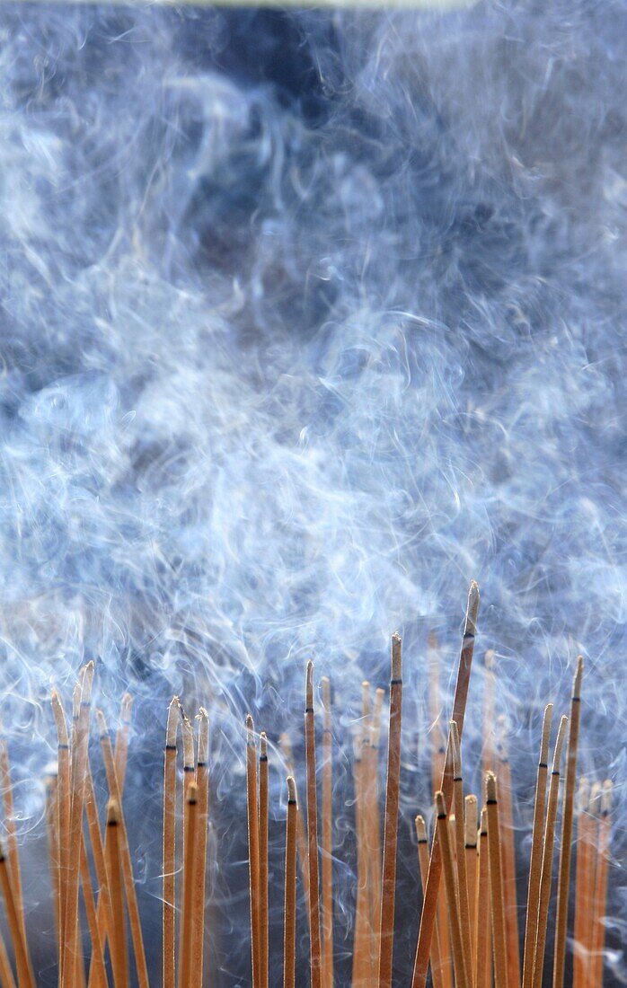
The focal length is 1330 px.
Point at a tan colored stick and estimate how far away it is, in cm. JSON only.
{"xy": [472, 867], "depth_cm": 40.1}
